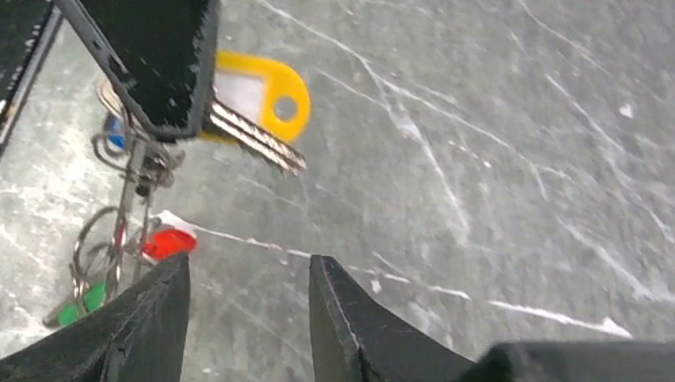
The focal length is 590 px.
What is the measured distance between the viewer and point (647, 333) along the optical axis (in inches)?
16.38

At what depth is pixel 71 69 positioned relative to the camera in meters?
0.391

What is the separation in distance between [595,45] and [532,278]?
0.219 m

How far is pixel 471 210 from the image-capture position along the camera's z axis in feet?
1.381

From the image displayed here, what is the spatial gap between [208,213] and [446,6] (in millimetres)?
263

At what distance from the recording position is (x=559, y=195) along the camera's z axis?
0.443m

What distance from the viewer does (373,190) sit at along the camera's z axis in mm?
409

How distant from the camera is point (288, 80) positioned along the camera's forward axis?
0.481 feet

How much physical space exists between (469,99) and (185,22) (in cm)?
35.6

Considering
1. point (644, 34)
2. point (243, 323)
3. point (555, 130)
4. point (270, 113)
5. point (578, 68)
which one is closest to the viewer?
point (270, 113)

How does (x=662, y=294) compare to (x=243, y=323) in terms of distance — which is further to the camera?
(x=662, y=294)

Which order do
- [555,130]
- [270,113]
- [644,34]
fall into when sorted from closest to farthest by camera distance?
[270,113] → [555,130] → [644,34]

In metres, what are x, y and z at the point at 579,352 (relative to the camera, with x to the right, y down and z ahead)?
(0.014, 0.010, 0.037)

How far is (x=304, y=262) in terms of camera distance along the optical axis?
1.239 feet

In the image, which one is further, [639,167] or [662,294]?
[639,167]

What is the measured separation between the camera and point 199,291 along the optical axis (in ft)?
1.162

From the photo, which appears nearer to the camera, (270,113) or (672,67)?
(270,113)

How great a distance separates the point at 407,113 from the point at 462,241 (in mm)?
102

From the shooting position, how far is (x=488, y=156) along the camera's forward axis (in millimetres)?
442

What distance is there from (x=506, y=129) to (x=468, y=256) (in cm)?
10.9

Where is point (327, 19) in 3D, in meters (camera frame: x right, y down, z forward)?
(-0.009, -0.132, 0.457)

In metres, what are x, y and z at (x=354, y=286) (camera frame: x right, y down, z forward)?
(0.003, 0.020, 0.121)

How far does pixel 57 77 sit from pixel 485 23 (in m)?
0.333
